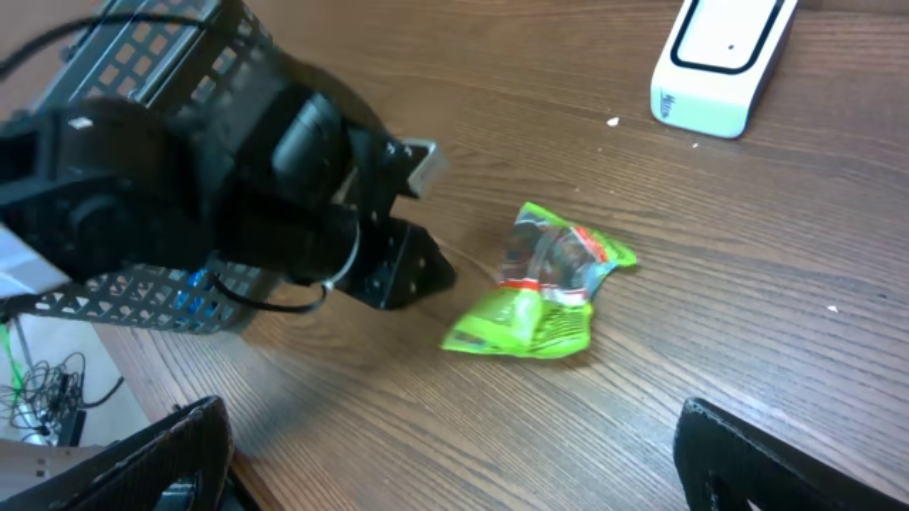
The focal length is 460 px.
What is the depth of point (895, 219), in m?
0.358
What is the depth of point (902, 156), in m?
0.372
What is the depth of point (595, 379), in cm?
41.2
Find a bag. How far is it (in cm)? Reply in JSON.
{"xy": [547, 290], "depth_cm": 41.8}
